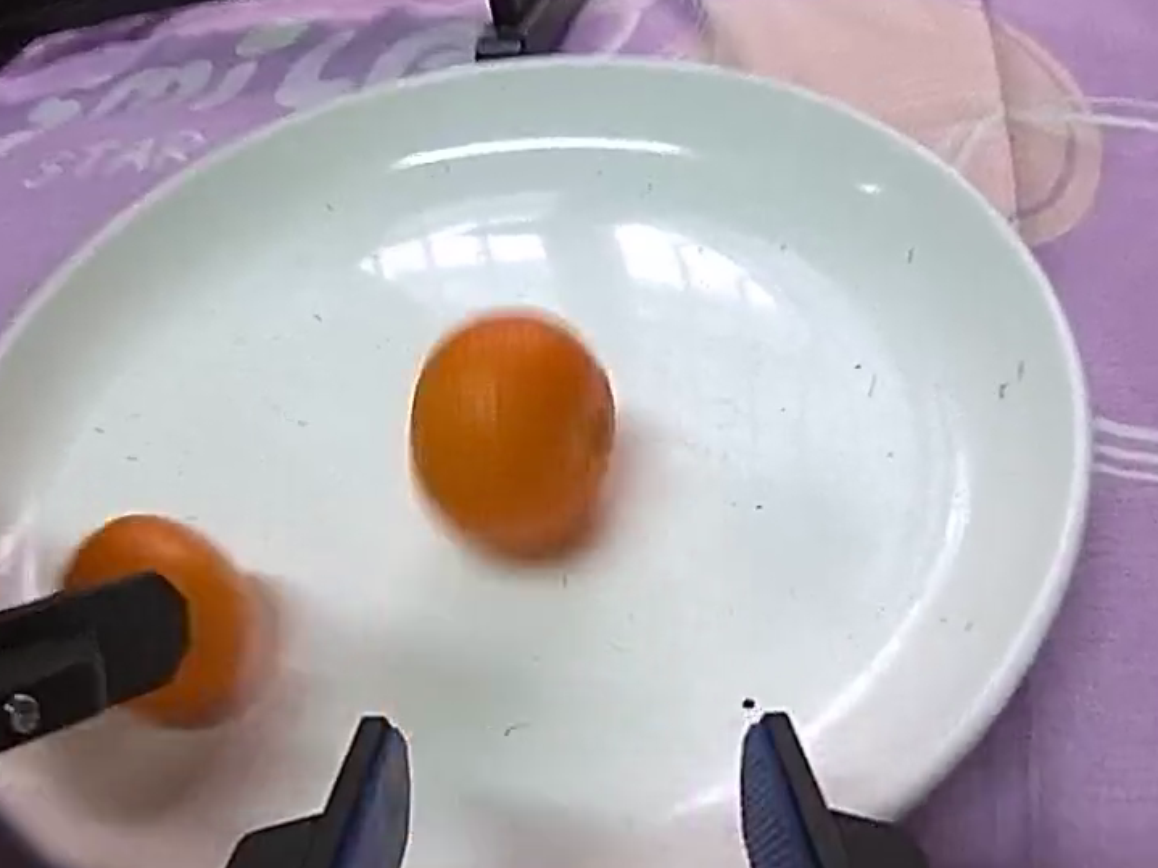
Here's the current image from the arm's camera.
Q: how wide would u say the yellow-orange tomato seen at column 509, row 425 is
A: 3.9cm
Q: In the actual world, the yellow-orange tomato seen at column 509, row 425 is how far from the plate seen at column 849, row 469?
A: 7.2cm
Q: What's the distance from my viewpoint to the plate?
A: 20.1cm
Q: Give me the range from the camera to the yellow-orange tomato seen at column 509, row 425.
A: 18.1cm
